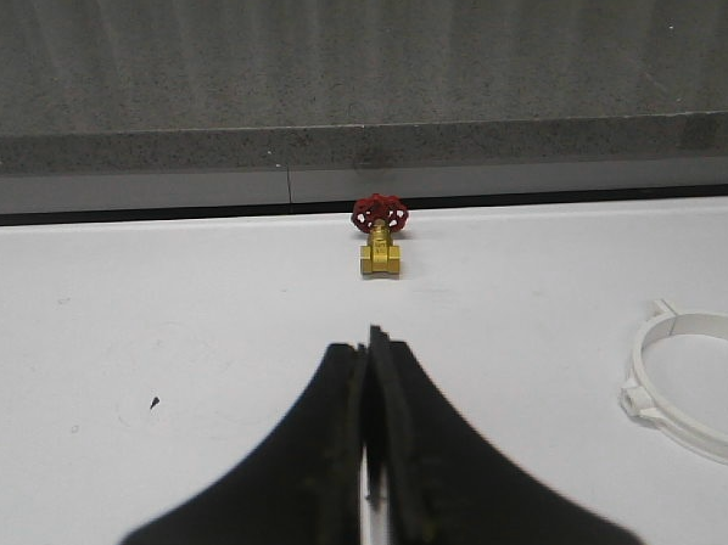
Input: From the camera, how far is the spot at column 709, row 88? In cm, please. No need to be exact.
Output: ~56 cm
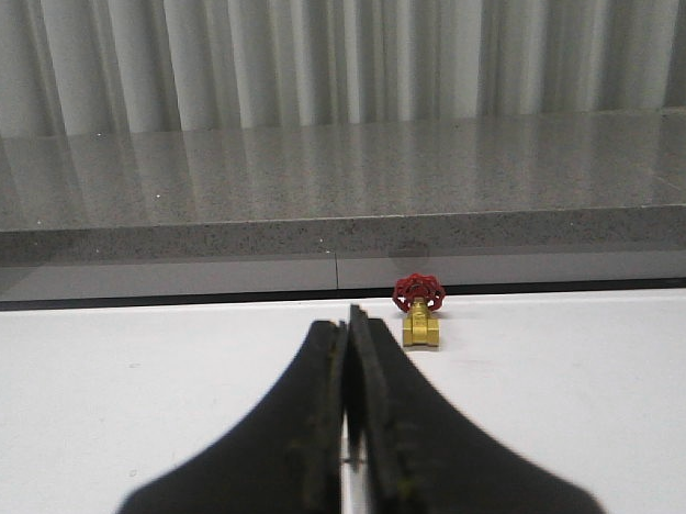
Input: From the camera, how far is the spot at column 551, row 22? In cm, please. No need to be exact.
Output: ~99 cm
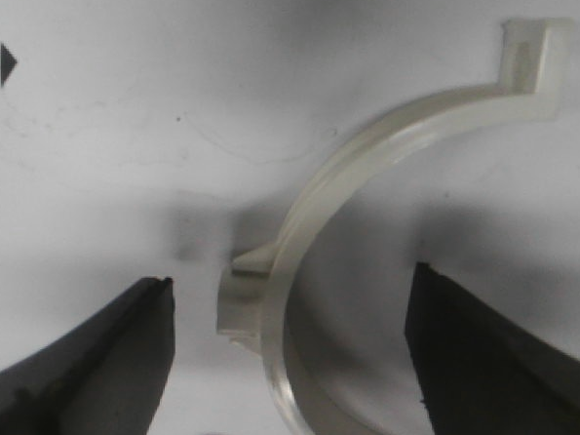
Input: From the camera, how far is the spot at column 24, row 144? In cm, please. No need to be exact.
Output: ~13 cm
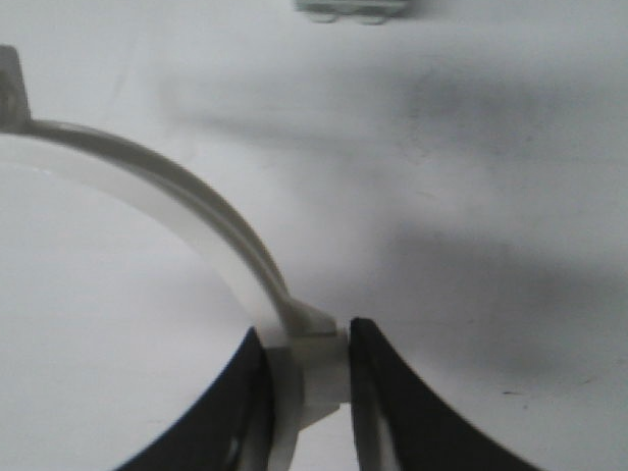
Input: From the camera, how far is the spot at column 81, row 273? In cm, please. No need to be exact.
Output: ~20 cm
